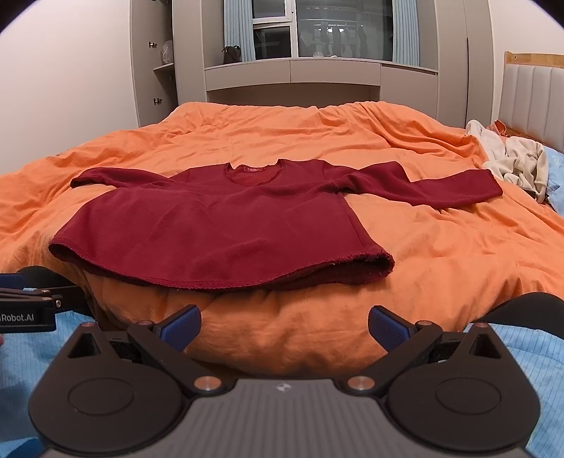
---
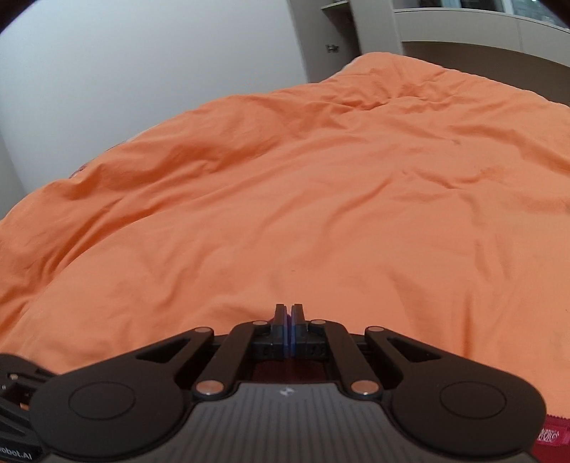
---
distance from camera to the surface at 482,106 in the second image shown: 46 centimeters
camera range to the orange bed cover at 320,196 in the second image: 34 centimeters
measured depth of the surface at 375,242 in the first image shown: 29 centimeters
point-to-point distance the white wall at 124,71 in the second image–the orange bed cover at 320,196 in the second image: 120 centimeters
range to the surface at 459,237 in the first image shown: 29 centimeters
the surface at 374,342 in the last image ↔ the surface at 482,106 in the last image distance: 71 centimeters
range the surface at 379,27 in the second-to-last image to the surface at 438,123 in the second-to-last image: 209 centimeters
